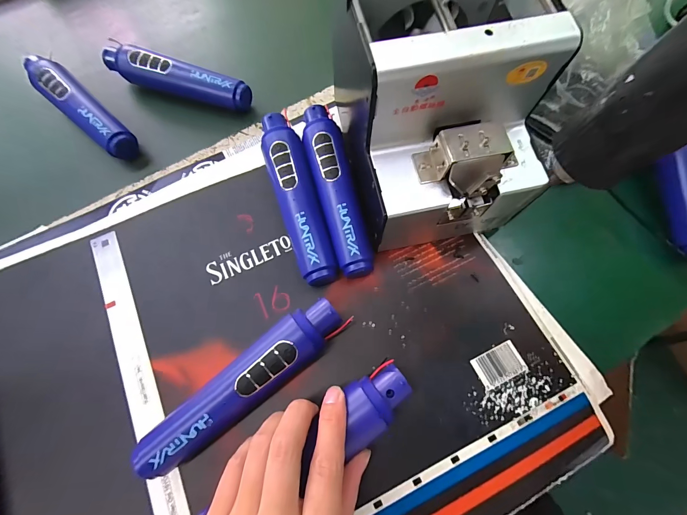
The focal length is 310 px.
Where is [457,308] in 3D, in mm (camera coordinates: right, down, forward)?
(100, 45, 274)

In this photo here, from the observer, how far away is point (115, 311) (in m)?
0.28

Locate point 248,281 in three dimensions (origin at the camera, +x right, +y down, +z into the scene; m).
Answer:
(-0.088, 0.023, 0.291)

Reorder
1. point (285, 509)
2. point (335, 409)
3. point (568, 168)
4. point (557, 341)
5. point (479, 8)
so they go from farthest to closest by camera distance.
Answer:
point (557, 341), point (479, 8), point (335, 409), point (285, 509), point (568, 168)

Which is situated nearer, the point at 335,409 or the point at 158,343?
the point at 335,409

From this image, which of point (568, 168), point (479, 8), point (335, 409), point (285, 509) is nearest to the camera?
point (568, 168)

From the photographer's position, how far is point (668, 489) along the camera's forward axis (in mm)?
752

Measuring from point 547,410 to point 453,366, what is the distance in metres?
0.08

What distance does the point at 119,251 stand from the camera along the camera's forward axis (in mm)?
304

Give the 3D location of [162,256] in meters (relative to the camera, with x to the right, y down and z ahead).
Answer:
(-0.171, -0.001, 0.296)

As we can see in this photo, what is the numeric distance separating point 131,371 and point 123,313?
2.09 inches

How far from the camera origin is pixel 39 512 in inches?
9.34

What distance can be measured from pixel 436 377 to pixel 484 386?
1.48 inches

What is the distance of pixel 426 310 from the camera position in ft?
0.90

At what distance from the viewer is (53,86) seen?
334 millimetres

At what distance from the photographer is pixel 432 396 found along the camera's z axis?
25.1 cm

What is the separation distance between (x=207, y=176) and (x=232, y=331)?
164 millimetres

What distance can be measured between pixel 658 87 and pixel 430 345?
0.686 ft

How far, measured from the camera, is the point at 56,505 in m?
0.24

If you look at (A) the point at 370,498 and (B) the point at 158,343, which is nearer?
(A) the point at 370,498

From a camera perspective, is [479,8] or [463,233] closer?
[479,8]

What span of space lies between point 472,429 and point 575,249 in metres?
0.21

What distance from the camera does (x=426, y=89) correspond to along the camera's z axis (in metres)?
0.19
